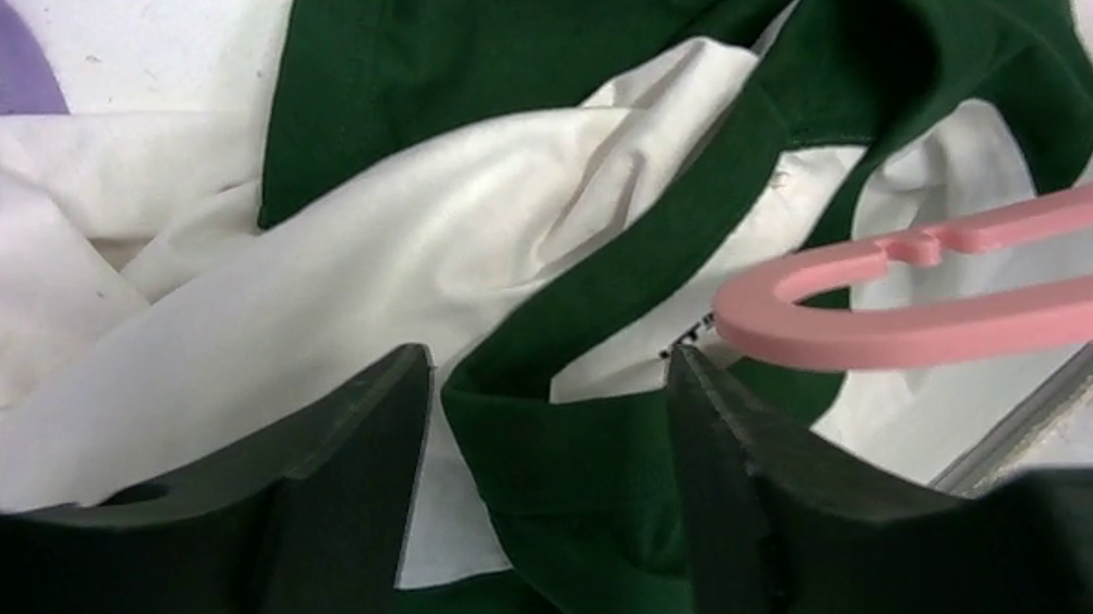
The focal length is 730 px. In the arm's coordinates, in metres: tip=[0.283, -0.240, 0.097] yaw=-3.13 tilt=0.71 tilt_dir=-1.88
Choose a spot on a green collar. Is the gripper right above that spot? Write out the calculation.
Green collar: at (714, 222)
Where the gripper would land: (514, 316)
Error right in the image ≈ 0.054 m
Error up in the image ≈ 0.021 m
Image right, in the arm's axes = (cos(yaw), sin(yaw)) = (cos(-3.13), sin(-3.13)) = (-1.000, -0.012)
Image up, in the arm's axes = (-sin(yaw), cos(yaw)) = (0.012, -1.000)
Move = error right × image right + error up × image up = 0.054 × (-1.000, -0.012) + 0.021 × (0.012, -1.000) = (-0.054, -0.022) m
Target = tip + move = (0.283, -0.240) + (-0.054, -0.022) = (0.229, -0.262) m
Length of the move = √((-0.054)² + (-0.022)²) = 0.058 m
Lined up (within 0.02 m)? 0.058 ≥ 0.02, so no
